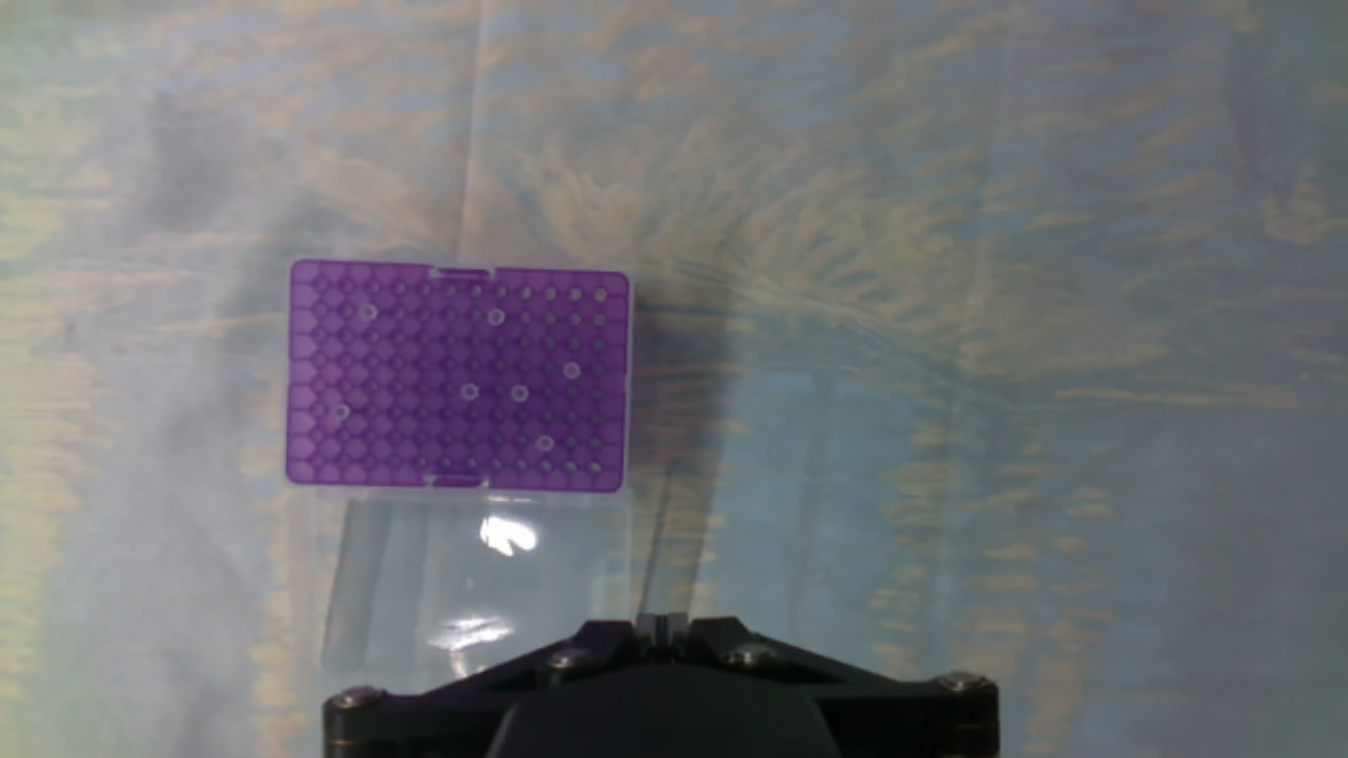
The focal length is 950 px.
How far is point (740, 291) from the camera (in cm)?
38.4
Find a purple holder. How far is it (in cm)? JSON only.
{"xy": [458, 377], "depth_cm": 33.9}
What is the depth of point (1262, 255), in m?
0.386
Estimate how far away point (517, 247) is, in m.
0.382
